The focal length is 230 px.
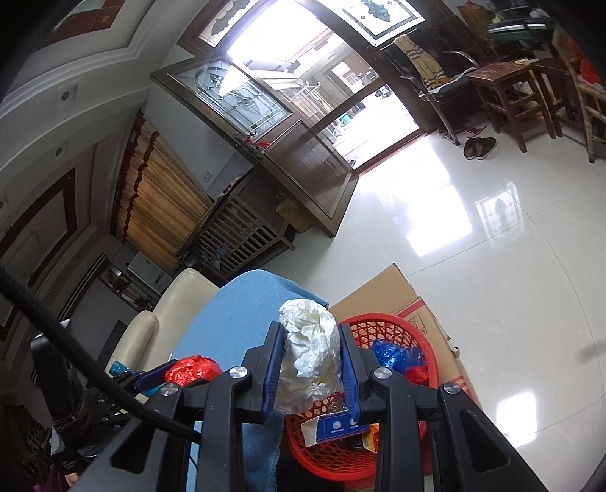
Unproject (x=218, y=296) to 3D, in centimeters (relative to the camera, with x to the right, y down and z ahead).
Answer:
(-35.0, 11.9, 88.2)

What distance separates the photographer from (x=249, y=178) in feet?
7.355

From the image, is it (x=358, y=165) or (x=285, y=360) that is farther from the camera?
(x=358, y=165)

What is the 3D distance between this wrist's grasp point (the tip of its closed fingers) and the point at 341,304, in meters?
0.463

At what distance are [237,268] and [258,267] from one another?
0.859 feet

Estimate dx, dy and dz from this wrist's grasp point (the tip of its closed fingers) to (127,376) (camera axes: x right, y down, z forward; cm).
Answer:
(-20.1, 8.6, 5.2)

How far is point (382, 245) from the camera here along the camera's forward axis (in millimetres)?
1373

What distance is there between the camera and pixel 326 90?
77.10 inches

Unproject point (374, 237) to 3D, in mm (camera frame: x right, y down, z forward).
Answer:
(447, -193, 1489)

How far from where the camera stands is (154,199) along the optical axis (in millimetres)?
3016

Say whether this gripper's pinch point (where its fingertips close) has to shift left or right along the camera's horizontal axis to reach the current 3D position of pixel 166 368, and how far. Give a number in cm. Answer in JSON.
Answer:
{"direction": "left", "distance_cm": 15.2}

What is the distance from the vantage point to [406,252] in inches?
46.44

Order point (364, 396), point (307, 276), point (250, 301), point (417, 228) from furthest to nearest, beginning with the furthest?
point (307, 276), point (417, 228), point (250, 301), point (364, 396)

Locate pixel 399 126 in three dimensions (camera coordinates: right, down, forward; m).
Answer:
(1.018, -1.543, 2.066)

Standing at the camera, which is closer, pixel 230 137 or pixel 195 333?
pixel 195 333

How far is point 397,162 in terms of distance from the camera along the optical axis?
1935 mm

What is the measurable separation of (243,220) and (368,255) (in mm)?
1354

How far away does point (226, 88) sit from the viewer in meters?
1.473

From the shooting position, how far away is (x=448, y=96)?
1059 millimetres

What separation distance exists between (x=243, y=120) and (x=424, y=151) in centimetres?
154.7

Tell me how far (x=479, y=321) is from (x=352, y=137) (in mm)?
2353

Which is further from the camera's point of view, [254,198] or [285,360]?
[254,198]

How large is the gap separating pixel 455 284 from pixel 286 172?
1411mm

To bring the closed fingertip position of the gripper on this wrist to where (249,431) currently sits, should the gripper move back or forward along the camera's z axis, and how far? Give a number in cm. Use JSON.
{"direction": "forward", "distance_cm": 13.8}

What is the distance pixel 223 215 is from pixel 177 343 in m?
1.546

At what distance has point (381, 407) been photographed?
0.067 metres

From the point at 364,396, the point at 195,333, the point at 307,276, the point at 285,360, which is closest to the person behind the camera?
the point at 364,396
